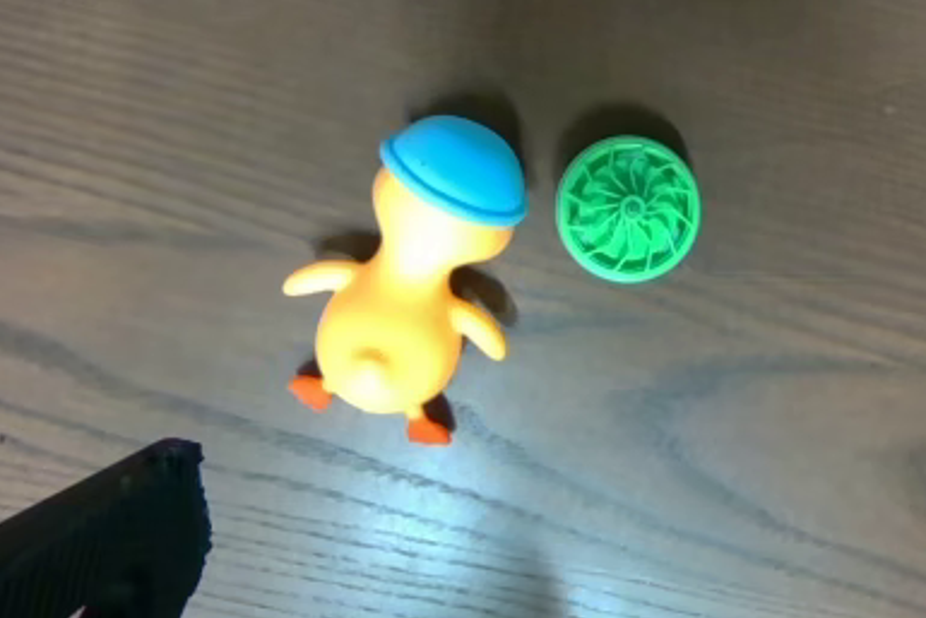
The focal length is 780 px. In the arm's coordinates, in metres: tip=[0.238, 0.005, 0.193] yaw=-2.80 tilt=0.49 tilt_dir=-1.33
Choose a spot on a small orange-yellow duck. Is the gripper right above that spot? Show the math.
Small orange-yellow duck: at (448, 193)
Where the gripper would land: (537, 315)
Error right in the image ≈ -0.030 m
Error up in the image ≈ 0.044 m
Image right, in the arm's axes = (cos(yaw), sin(yaw)) = (cos(-2.80), sin(-2.80)) = (-0.942, -0.335)
Image up, in the arm's axes = (-sin(yaw), cos(yaw)) = (0.335, -0.942)
Move = error right * image right + error up * image up = -0.030 * (-0.942, -0.335) + 0.044 * (0.335, -0.942) = (0.043, -0.031) m
Target = tip + move = (0.238, 0.005) + (0.043, -0.031) = (0.281, -0.026) m
Length of the move = sqrt(0.043^2 + (-0.031)^2) = 0.053 m
Lined up (within 0.02 m)? 0.053 >= 0.02, so no
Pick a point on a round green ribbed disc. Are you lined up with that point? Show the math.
Round green ribbed disc: at (628, 203)
Where the gripper would land: (537, 315)
Error right in the image ≈ 0.031 m
Error up in the image ≈ 0.042 m
Image right, in the arm's axes = (cos(yaw), sin(yaw)) = (cos(-2.80), sin(-2.80)) = (-0.942, -0.335)
Image up, in the arm's axes = (-sin(yaw), cos(yaw)) = (0.335, -0.942)
Move = error right * image right + error up * image up = 0.031 * (-0.942, -0.335) + 0.042 * (0.335, -0.942) = (-0.015, -0.050) m
Target = tip + move = (0.238, 0.005) + (-0.015, -0.050) = (0.223, -0.045) m
Length of the move = sqrt((-0.015)^2 + (-0.050)^2) = 0.052 m
Lined up (within 0.02 m)? 0.052 >= 0.02, so no
